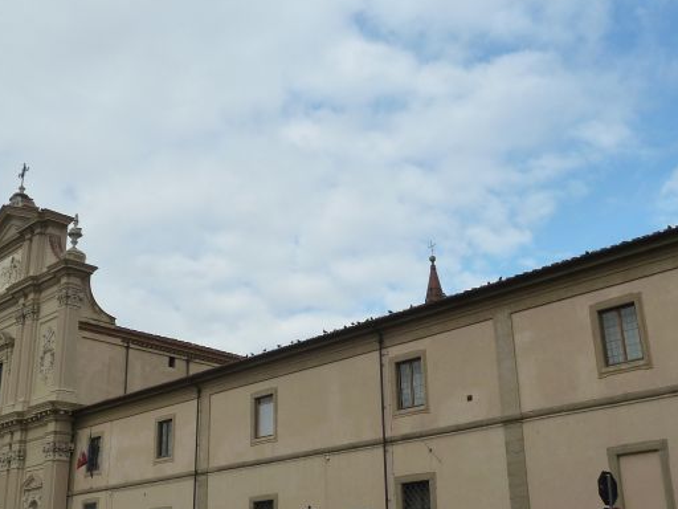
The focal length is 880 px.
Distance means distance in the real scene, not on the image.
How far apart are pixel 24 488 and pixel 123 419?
252 inches

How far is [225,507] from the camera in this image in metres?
28.3

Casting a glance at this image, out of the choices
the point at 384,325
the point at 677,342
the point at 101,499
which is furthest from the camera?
the point at 101,499

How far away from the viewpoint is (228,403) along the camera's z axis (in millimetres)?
29553

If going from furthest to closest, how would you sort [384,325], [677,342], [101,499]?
[101,499] → [384,325] → [677,342]

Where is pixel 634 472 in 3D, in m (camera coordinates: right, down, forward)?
(6.43, 4.74, 19.11)

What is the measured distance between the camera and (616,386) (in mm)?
19905

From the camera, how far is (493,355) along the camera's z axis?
883 inches

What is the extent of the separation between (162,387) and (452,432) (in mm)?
13345

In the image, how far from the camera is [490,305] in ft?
74.7

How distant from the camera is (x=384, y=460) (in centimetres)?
2381

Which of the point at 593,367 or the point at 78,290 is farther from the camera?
the point at 78,290

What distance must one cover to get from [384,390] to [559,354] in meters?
5.41

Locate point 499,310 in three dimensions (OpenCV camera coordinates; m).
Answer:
(4.10, 1.45, 22.58)

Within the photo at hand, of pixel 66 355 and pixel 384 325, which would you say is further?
pixel 66 355

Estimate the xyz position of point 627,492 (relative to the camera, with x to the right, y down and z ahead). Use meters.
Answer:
(6.26, 5.18, 19.11)

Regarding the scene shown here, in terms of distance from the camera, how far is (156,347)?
41.4 meters

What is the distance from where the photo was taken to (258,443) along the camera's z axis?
2791cm

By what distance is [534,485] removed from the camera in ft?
67.6

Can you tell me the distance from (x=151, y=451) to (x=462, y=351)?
14.3m

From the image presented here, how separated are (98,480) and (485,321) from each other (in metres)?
18.9

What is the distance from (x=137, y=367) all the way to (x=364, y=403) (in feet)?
59.0
